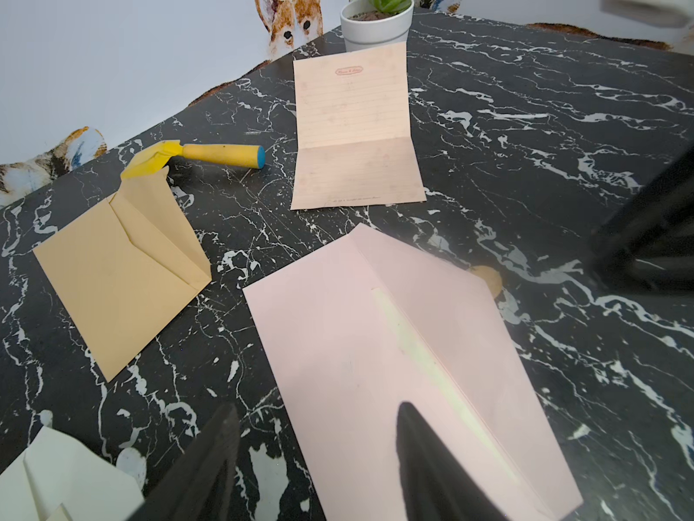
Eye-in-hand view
Between the spot at pixel (581, 393) and the spot at pixel (465, 31), the greater distance from the camera belongs to the spot at pixel (465, 31).
The camera sees the spot at pixel (187, 205) at a depth of 0.321 m.
The spot at pixel (581, 393) lies at a distance from the spot at pixel (279, 350) of about 0.202 m.
The distance between the lens and the spot at pixel (279, 350) is 0.224 m.
From the viewpoint of this photo, the spot at pixel (638, 429) is 0.190 m away.
